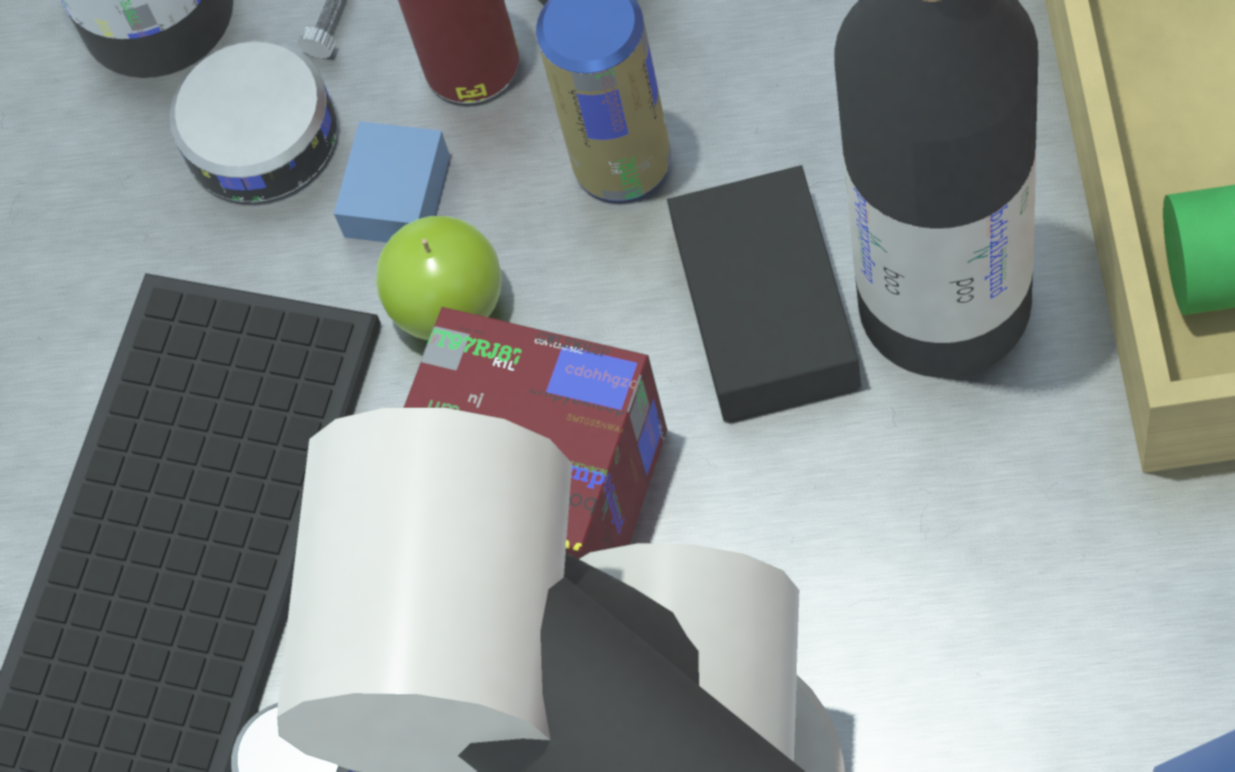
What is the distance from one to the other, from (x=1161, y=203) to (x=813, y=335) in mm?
197

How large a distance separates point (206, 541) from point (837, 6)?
17.44 inches

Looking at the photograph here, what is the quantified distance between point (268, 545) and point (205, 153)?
222mm

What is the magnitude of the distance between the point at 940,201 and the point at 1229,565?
0.246 meters

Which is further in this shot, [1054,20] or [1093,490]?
[1054,20]

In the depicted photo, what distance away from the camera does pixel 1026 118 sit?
1.186m

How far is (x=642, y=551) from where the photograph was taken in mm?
1158

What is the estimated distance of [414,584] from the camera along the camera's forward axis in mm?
1017

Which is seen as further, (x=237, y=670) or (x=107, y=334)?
(x=107, y=334)

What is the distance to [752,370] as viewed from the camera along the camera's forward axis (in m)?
1.350

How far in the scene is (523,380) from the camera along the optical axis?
1301 mm

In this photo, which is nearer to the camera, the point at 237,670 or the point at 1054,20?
the point at 237,670

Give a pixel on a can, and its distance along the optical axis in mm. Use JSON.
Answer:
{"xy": [253, 121], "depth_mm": 1446}

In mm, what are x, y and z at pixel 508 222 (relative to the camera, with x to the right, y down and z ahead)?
(-57, -86, 1440)

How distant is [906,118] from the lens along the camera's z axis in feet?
3.803

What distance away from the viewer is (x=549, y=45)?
1325 mm

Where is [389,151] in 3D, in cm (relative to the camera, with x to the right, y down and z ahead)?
(-12.0, -12.4, 143.8)

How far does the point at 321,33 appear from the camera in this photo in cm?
148.5
